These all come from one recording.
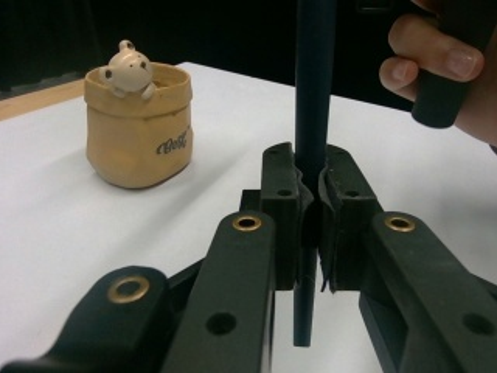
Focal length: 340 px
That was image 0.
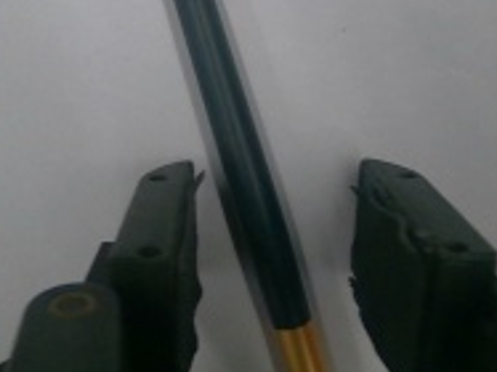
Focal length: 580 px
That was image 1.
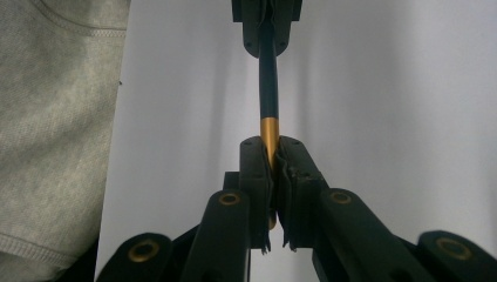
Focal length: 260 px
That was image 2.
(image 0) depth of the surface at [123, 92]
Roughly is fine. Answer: 0.23 meters
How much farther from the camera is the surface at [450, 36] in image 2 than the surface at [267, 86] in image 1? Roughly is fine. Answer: 0.08 meters
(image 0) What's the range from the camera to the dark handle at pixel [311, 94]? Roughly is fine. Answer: 0.08 meters
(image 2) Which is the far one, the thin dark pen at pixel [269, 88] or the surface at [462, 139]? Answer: The surface at [462, 139]
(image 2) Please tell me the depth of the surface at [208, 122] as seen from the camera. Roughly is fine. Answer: 0.19 meters
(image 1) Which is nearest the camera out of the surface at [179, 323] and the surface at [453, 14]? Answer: The surface at [179, 323]
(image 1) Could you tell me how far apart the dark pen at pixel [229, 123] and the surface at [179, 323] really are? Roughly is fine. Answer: 0.05 meters
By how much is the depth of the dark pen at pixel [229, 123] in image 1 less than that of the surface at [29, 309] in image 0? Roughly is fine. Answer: 0.08 meters
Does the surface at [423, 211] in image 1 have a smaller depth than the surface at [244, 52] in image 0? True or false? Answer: True
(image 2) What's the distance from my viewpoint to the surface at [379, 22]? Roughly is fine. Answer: 0.19 meters
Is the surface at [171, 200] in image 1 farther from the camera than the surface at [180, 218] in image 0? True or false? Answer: False
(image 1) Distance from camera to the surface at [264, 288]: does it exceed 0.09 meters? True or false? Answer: True
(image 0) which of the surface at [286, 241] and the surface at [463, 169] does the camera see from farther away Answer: The surface at [463, 169]
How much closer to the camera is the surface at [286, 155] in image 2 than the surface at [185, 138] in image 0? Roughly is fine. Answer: 0.20 meters
